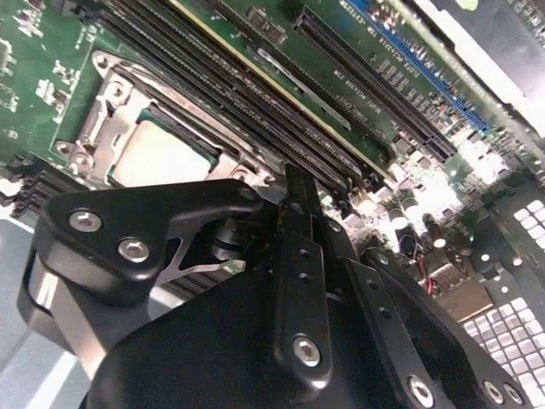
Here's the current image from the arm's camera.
Compute the depth of point 17,158 in camera coordinates. (Unit: cm)
18.7
From where this photo was taken, how far away is point 219,141 (cm)?
16.7
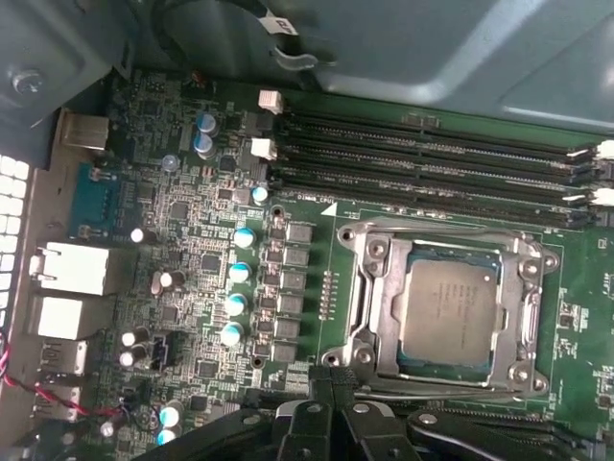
Compute the depth of point 274,40 in camera coordinates. (Unit: cm)
14.3
From where this photo was taken, how far away is point 134,297 (cm)?
16.7
